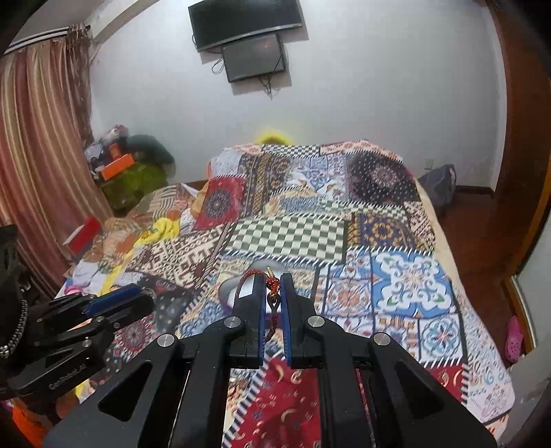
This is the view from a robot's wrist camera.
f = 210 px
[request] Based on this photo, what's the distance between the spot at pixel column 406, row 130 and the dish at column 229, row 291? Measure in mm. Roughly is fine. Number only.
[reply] 1596
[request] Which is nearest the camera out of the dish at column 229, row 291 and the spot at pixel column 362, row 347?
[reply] spot at pixel column 362, row 347
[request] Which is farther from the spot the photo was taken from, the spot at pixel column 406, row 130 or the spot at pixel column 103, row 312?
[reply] spot at pixel column 406, row 130
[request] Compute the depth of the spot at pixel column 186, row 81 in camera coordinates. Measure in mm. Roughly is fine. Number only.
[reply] 1247
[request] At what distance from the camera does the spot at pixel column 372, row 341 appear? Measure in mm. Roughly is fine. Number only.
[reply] 64
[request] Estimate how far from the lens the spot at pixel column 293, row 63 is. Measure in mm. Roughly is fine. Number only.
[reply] 1081
